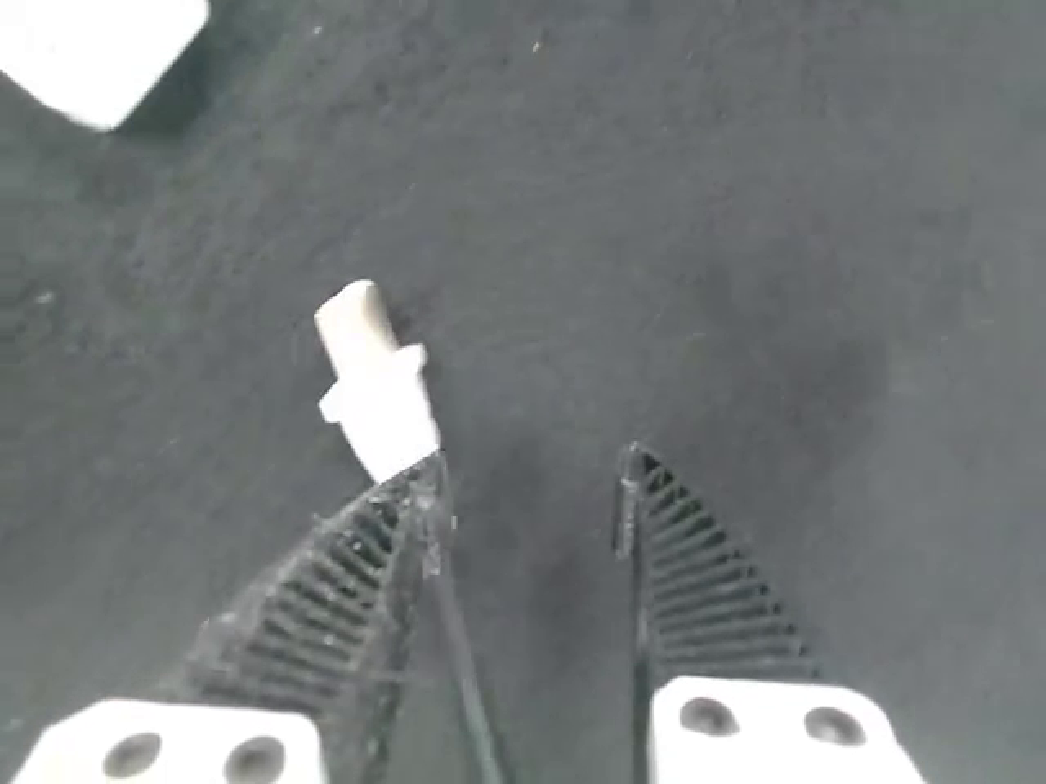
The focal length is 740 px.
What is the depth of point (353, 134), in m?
0.143
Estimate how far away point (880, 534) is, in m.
0.188
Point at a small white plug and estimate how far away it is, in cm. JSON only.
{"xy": [378, 392], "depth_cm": 13.8}
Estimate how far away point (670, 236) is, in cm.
16.3
